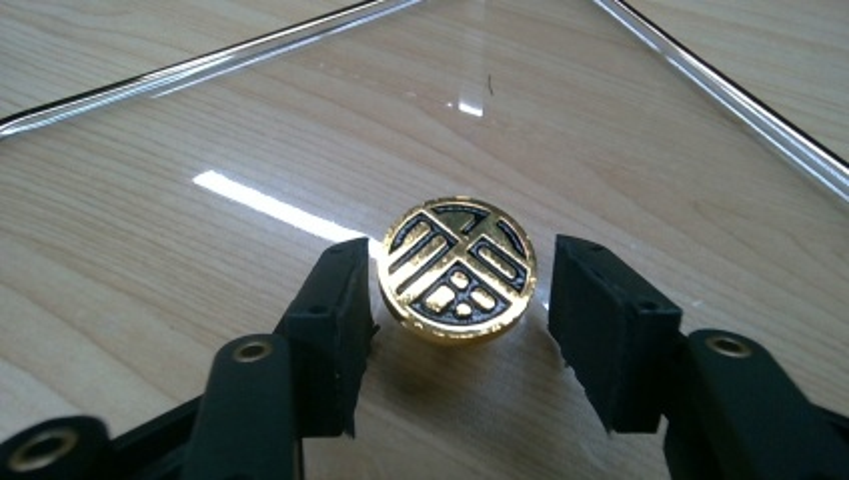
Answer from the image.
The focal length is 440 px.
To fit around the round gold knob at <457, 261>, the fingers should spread 3.1 centimeters.
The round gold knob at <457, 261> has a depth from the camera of 8.8 centimeters.
